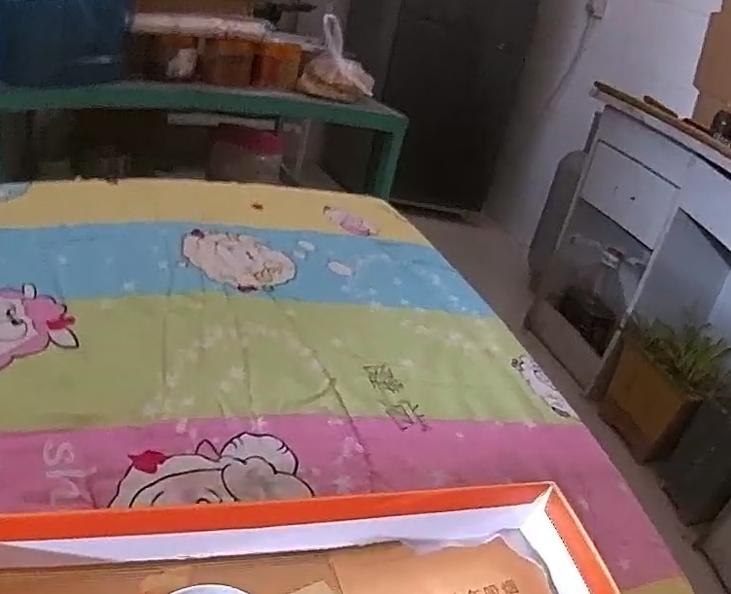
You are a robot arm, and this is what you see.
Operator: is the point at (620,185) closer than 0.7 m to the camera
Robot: no
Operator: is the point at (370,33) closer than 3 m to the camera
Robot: yes
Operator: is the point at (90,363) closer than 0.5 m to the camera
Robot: yes
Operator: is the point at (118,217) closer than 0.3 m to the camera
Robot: no
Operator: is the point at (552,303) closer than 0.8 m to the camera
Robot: no
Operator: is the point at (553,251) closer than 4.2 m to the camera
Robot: yes
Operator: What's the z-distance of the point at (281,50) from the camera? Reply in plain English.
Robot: Its depth is about 1.15 m.
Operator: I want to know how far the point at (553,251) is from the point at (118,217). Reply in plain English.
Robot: That's roughly 1.44 m.
